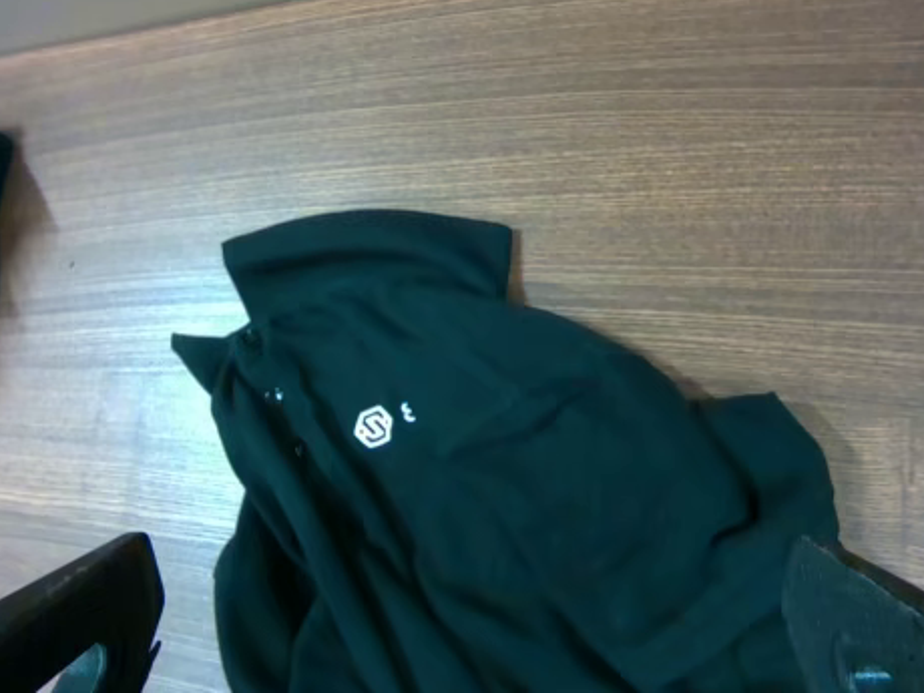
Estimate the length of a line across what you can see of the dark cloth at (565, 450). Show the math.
True size ≈ 31.5 cm
Edges: (228, 452), (819, 449)
Apparent size = sqrt((819 - 228)^2 + (452 - 449)^2) = 591 px
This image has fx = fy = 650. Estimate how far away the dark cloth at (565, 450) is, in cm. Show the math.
Depth = focal length * true size / apparent size = 650 * 31.5 / 591 = 34.6 cm
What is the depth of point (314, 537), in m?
0.351
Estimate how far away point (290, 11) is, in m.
0.481
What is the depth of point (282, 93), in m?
0.464
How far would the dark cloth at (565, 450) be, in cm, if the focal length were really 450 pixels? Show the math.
Depth = focal length * true size / apparent size = 450 * 31.5 / 591 = 24.0 cm
